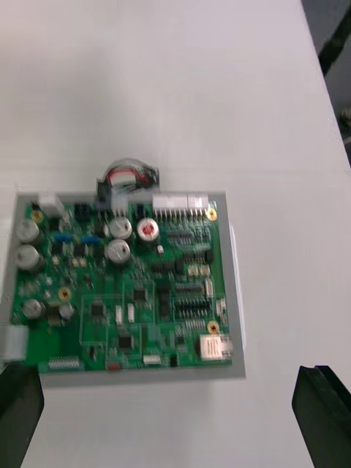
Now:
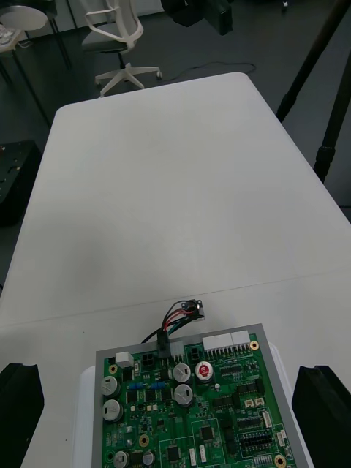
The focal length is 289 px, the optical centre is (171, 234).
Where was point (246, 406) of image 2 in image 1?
[189, 273]
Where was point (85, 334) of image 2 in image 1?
[17, 191]
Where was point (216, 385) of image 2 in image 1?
[159, 248]
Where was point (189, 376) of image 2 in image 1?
[129, 234]
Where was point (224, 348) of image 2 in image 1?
[177, 210]
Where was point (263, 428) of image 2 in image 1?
[203, 295]
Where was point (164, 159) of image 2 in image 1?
[143, 0]
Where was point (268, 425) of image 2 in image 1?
[208, 294]
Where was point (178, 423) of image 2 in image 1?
[108, 281]
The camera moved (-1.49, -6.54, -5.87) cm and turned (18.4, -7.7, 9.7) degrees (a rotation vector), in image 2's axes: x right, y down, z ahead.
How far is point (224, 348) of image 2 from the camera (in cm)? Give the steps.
In image 1: (177, 210)
Lens distortion: small
Without the rotation = (177, 210) rotated by (-18.4, 7.7, -9.7) degrees = (221, 300)
Disparity in y = 300 - 348 = -48 px
Pixels from centre = 300 - 234 = 66 px
Depth = (focal length × move down - pixels from centre × move ahead) / disparity = (289 × (-6.54) - 66 × (-5.87)) / (-48) = (-1890.06 - (-387.42)) / (-48) = -1502.64 / (-48) = 31.3 cm
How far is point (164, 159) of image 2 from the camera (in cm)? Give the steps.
In image 1: (143, 0)
Lens distortion: too large to triangulate
Depth ≈ 79.1 cm
